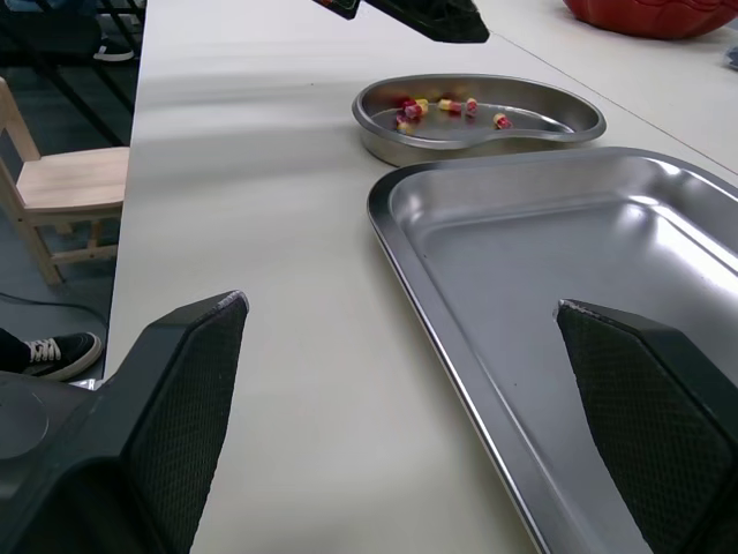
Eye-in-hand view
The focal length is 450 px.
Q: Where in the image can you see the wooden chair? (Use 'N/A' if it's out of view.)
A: <57, 195>
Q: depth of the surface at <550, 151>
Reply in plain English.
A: The surface at <550, 151> sits about 26.5 centimeters away.
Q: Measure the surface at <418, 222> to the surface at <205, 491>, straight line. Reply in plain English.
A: Just about 18.1 centimeters.
